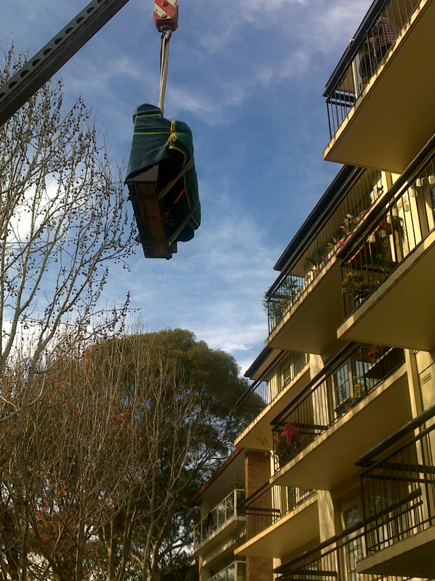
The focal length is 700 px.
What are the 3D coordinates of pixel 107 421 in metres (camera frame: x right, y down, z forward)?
(-2.87, 3.42, 18.36)

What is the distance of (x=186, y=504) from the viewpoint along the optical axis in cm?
3285

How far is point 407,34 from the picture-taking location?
32.9 feet

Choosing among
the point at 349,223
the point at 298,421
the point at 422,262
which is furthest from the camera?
the point at 298,421

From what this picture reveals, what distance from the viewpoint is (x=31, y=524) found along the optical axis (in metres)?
16.4

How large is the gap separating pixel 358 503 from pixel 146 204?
9772 mm

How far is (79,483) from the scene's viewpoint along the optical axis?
55.0ft

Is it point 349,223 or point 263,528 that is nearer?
point 349,223

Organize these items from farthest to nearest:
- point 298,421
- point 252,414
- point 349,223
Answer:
point 252,414
point 298,421
point 349,223

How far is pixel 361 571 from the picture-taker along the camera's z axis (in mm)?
9329

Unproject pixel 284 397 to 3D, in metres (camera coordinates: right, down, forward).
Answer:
(1.84, 2.94, 19.45)

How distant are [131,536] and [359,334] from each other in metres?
15.5

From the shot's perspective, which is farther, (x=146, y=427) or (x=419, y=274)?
(x=146, y=427)

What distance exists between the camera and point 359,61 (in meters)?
12.6

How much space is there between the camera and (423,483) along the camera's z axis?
899 centimetres

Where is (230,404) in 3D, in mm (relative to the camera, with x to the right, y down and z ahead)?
(611, 5432, 33839)

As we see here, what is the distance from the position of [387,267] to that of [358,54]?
4416 millimetres

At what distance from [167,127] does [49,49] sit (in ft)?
6.27

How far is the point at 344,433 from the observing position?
12.8m

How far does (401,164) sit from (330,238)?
384 cm

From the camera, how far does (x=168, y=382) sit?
24.4 metres

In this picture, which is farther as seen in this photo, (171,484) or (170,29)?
(171,484)

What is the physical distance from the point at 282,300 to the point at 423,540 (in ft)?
30.1
